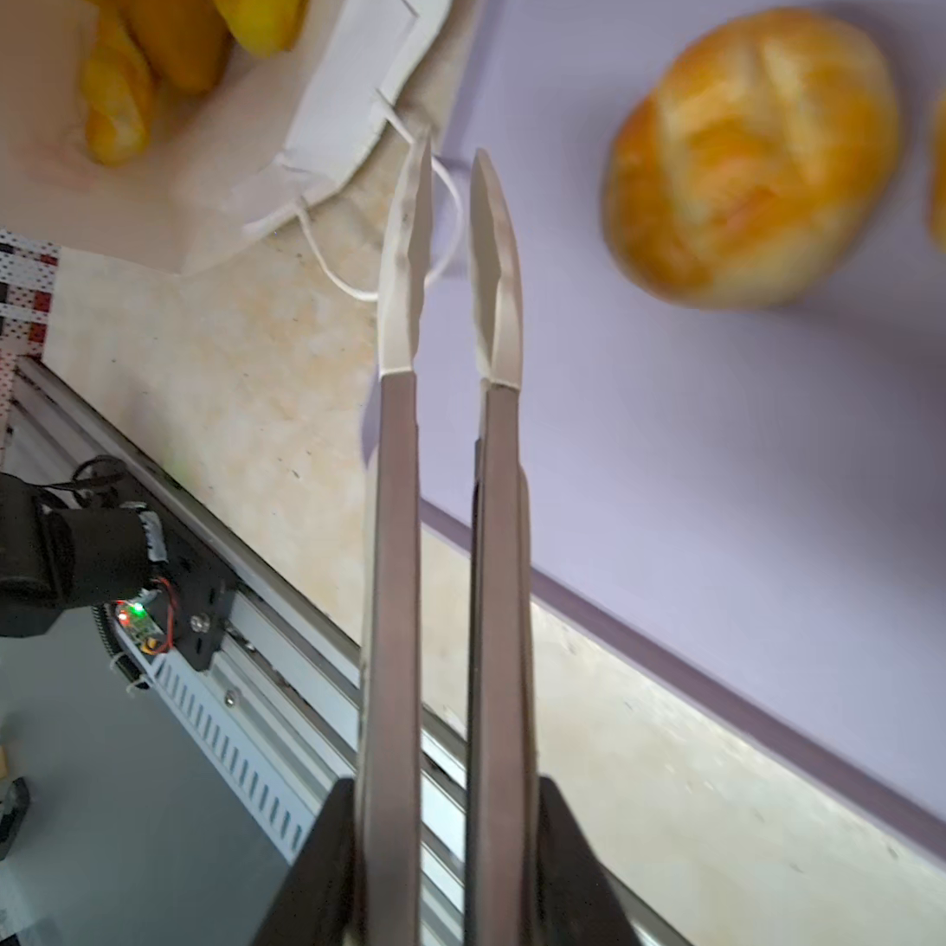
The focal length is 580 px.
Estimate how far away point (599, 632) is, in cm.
22.3
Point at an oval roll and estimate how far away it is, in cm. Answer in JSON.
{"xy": [752, 157], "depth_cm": 15.9}
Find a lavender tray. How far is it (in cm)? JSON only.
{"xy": [852, 471], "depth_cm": 18.1}
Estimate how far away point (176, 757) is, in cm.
41.4
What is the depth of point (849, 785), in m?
0.179
